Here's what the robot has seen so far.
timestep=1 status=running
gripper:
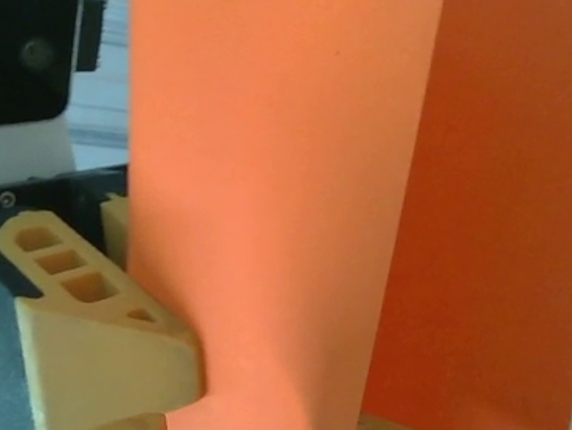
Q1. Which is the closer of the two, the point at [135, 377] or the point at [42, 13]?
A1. the point at [135, 377]

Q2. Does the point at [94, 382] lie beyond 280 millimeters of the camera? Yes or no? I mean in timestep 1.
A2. no

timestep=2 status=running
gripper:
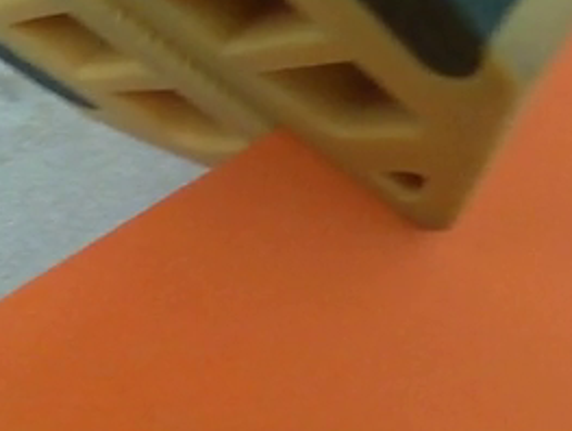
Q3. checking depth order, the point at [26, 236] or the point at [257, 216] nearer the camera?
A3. the point at [257, 216]

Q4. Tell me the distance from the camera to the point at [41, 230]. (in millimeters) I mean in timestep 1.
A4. 147 millimeters

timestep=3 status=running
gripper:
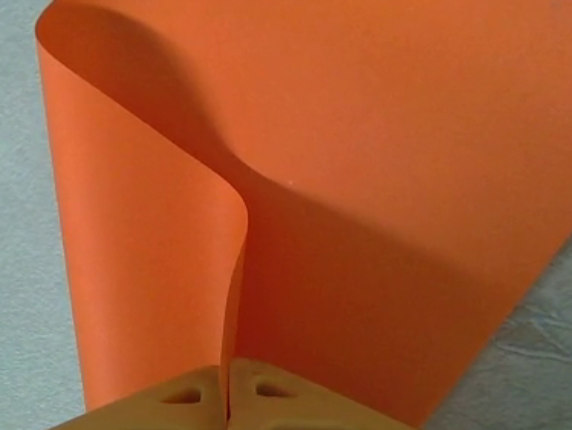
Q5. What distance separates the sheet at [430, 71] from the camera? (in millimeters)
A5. 89 millimeters

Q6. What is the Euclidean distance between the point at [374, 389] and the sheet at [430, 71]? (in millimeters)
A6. 48 millimeters

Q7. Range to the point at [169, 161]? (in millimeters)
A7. 104 millimeters

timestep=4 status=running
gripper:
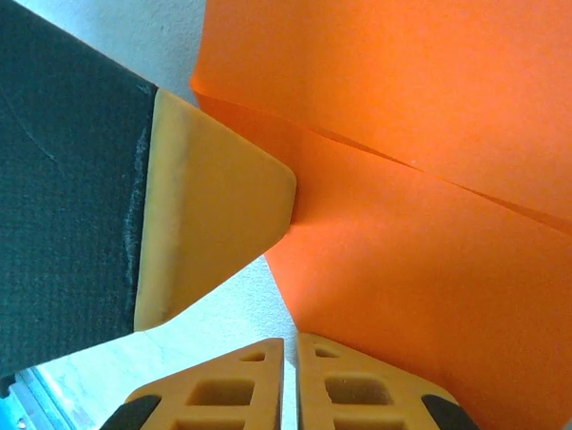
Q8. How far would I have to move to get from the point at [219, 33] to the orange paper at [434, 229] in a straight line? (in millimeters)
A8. 66 millimeters

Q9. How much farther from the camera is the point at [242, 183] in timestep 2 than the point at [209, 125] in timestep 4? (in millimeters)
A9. 35 millimeters

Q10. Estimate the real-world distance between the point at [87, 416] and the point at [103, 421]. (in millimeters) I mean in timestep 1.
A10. 3 millimeters

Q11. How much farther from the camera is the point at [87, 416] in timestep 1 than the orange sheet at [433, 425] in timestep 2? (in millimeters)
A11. 29 millimeters

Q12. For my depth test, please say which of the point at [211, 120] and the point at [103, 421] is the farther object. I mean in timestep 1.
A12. the point at [103, 421]

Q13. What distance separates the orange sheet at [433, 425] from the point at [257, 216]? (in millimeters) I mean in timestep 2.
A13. 31 millimeters

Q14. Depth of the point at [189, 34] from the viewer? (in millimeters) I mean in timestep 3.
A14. 105 millimeters

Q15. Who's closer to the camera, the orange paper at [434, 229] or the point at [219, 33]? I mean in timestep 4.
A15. the orange paper at [434, 229]

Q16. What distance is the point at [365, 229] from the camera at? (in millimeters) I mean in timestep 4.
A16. 75 millimeters

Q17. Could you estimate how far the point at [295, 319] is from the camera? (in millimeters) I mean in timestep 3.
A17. 97 millimeters

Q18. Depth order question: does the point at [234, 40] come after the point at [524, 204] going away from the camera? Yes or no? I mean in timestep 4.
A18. yes

